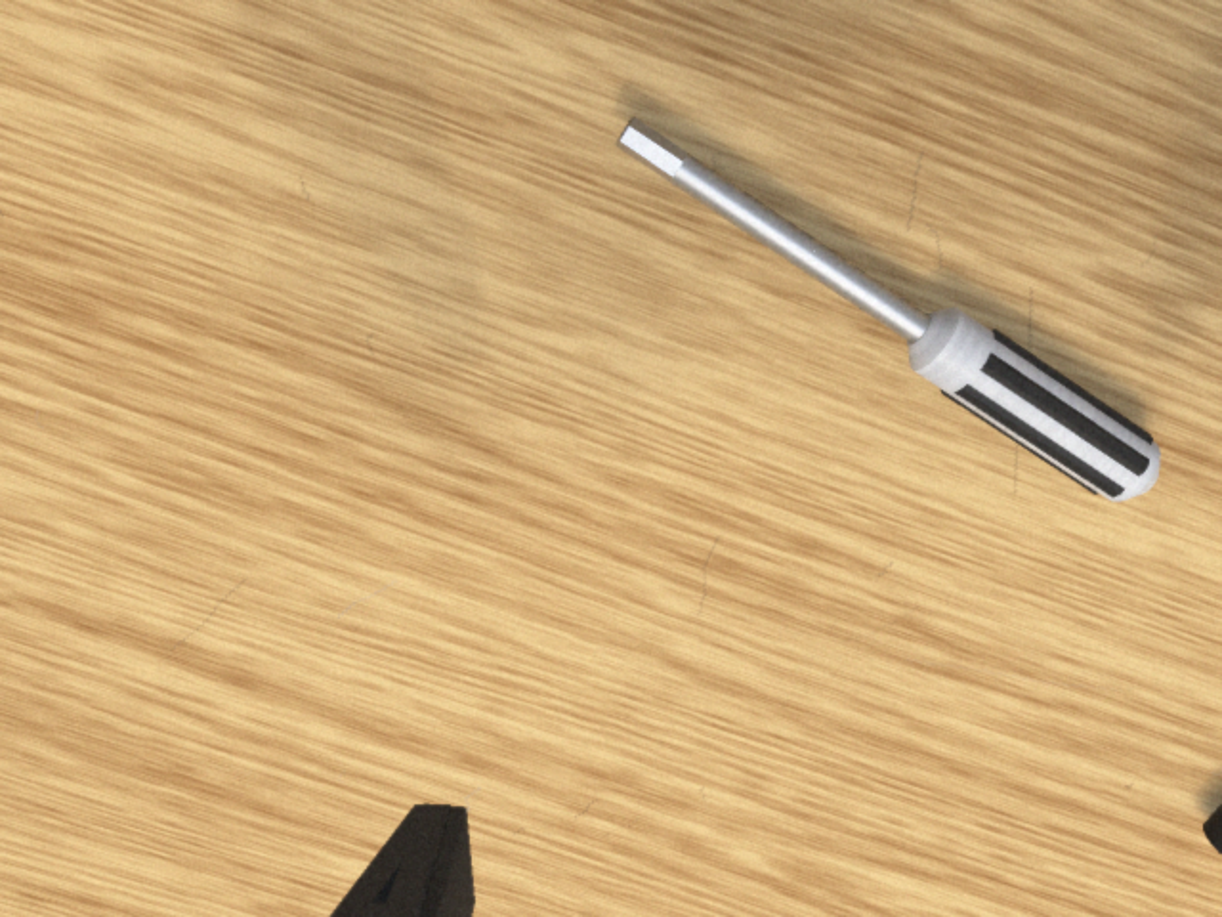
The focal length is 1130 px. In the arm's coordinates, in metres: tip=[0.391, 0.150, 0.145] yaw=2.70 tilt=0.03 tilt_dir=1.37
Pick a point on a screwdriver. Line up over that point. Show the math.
Screwdriver: at (940, 342)
Going straight down, the gripper lands at: (820, 560)
Error right in the image ≈ 0.016 m
Error up in the image ≈ 0.045 m
Image right, in the arm's axes = (cos(yaw), sin(yaw)) = (cos(2.70), sin(2.70)) = (-0.904, 0.427)
Image up, in the arm's axes = (-sin(yaw), cos(yaw)) = (-0.427, -0.904)
Move = error right * image right + error up * image up = 0.016 * (-0.904, 0.427) + 0.045 * (-0.427, -0.904) = (-0.034, -0.034) m
New position = tip + move = (0.391, 0.150) + (-0.034, -0.034) = (0.357, 0.116) m
Length of the move = sqrt((-0.034)^2 + (-0.034)^2) = 0.048 m
Lined up before the move (within 0.02 m)? 0.048 >= 0.02, so no
